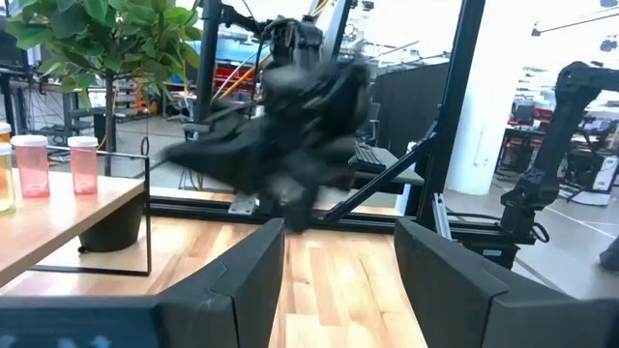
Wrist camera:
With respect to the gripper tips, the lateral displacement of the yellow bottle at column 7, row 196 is 0.30 m left.
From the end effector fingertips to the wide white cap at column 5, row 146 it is 0.34 m.
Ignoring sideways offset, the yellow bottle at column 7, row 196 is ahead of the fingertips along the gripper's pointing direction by 0.17 m.
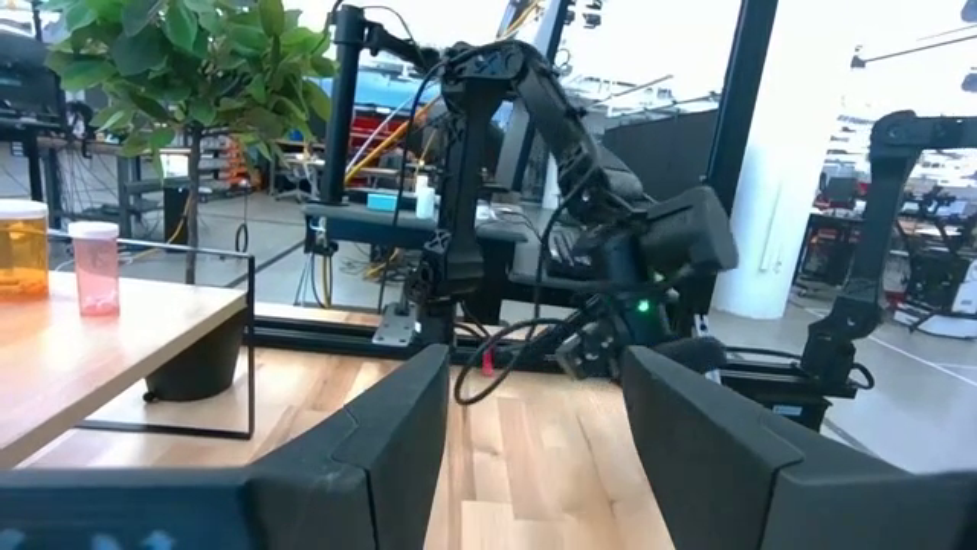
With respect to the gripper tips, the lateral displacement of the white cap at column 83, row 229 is 0.29 m left.
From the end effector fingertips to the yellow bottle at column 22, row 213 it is 0.41 m.
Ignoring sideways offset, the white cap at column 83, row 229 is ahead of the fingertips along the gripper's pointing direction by 0.22 m.
